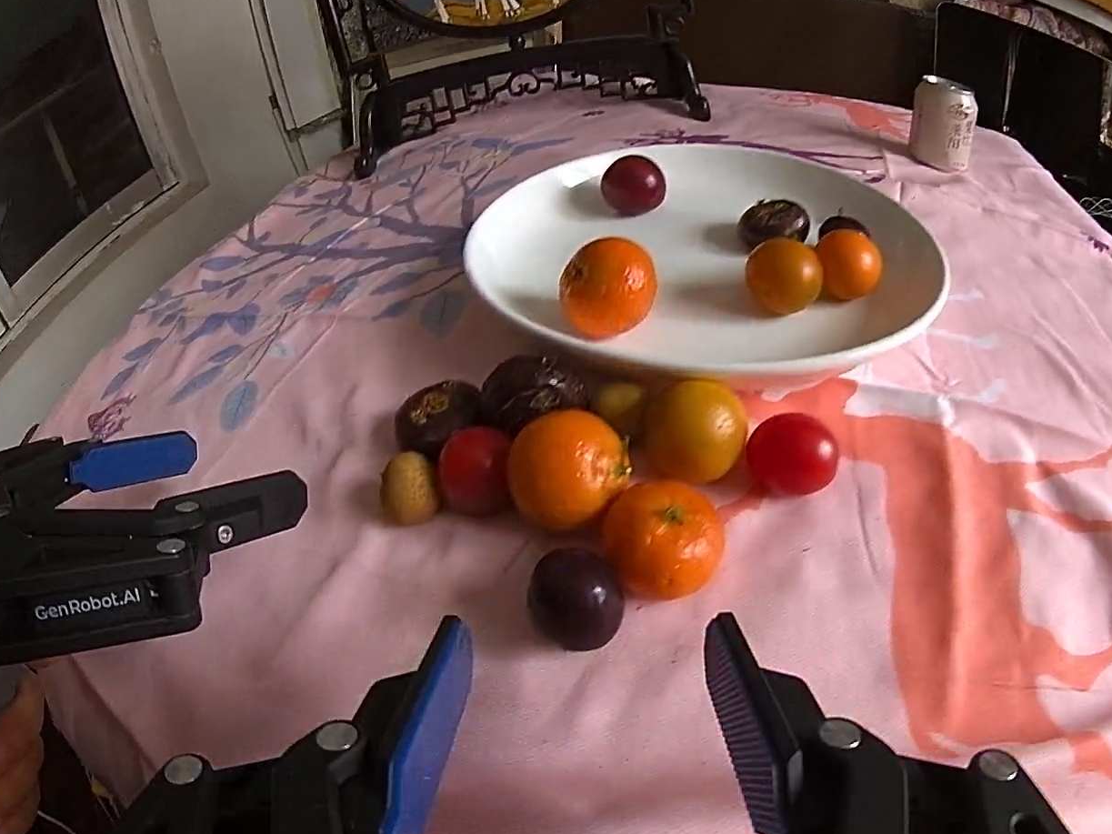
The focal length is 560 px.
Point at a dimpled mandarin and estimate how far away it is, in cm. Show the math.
Position in the image: (609, 286)
Endpoints: (559, 299), (656, 275)
Span in the image = sqrt((656 - 559)^2 + (299 - 275)^2) = 100 px
Physical span: about 4.3 cm
Distance from the camera = focal length * physical span / span in the image = 560 * 4.3 / 100 = 24.1 cm
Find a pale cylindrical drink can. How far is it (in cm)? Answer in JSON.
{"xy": [946, 123], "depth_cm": 35.6}
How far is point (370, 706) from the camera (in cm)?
8.8
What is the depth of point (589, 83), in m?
0.529
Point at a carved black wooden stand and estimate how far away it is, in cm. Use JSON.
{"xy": [509, 75], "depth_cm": 50.8}
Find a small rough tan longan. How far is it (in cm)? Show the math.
Position in the image: (409, 489)
Endpoints: (400, 453), (415, 524)
Span in the image = sqrt((415 - 400)^2 + (524 - 453)^2) = 73 px
Physical span: about 2.7 cm
Distance from the camera = focal length * physical span / span in the image = 560 * 2.7 / 73 = 20.7 cm
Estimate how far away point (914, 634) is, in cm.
15.4
